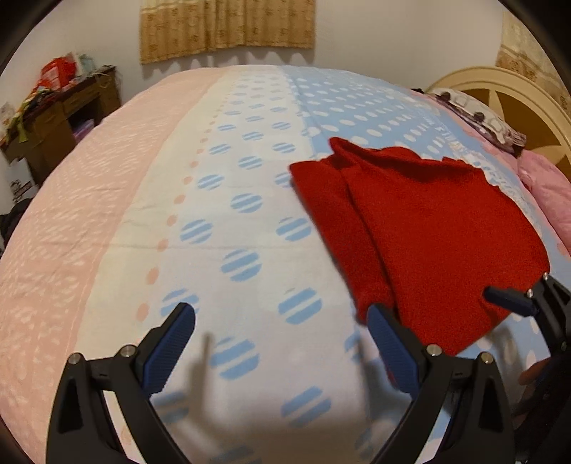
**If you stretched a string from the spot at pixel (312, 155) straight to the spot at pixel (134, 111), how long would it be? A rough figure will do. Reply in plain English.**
About 52 cm.

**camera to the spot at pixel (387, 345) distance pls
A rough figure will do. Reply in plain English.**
Somewhere near 8 cm.

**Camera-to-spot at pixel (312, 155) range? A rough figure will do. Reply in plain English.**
Roughly 27 cm from the viewpoint.

